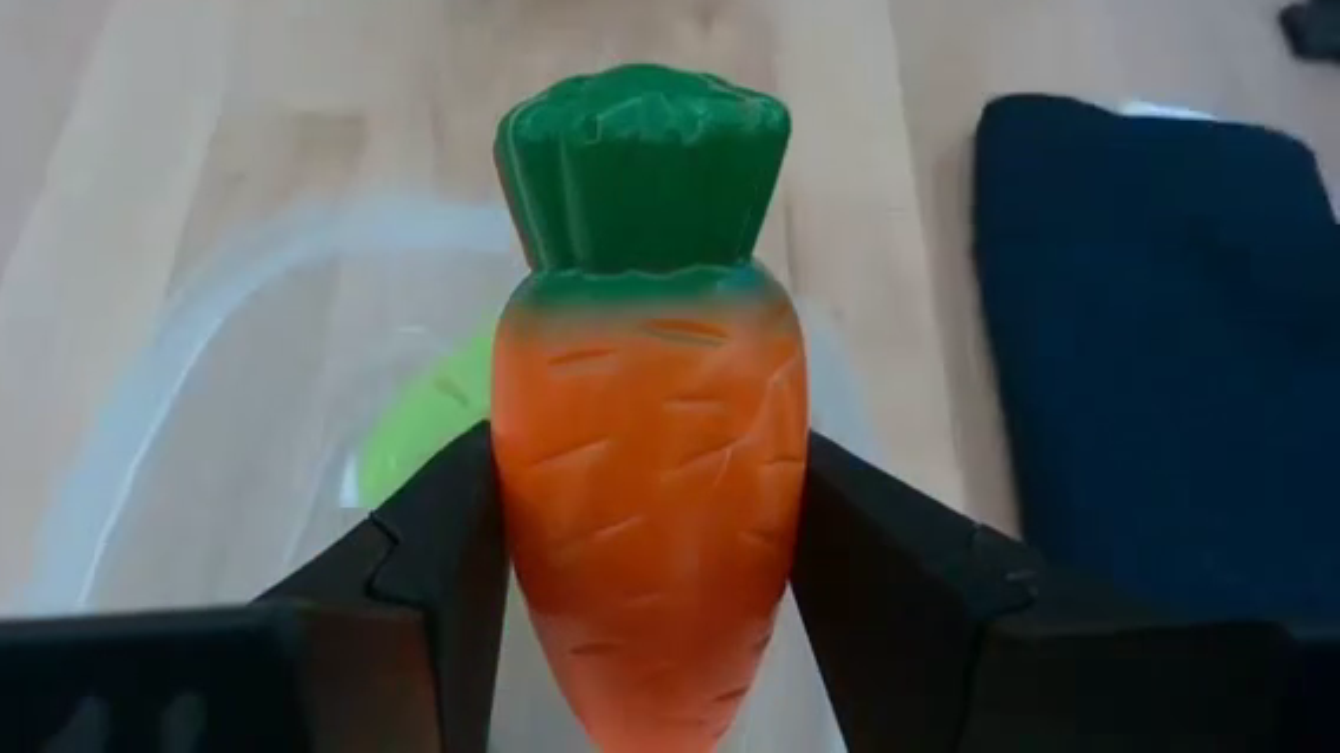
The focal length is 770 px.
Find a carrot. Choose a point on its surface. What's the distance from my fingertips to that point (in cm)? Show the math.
Where the fingertips would meet: pixel (662, 469), depth: about 11.0 cm
Carrot: pixel (649, 352), depth: about 7.9 cm
Ahead = object depth - fingertip depth = 7.9 - 11.0 = -3.1 cm
Right of the fingertips: about -0.4 cm
Down from the fingertips: about -1.7 cm
Total distance = sqrt(ahead^2 + right^2 + down^2) = sqrt((-3.1)^2 + (-0.4)^2 + (-1.7)^2) = 3.6 cm
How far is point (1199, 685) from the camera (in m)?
0.040
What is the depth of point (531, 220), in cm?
8.5
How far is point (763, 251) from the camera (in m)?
0.243
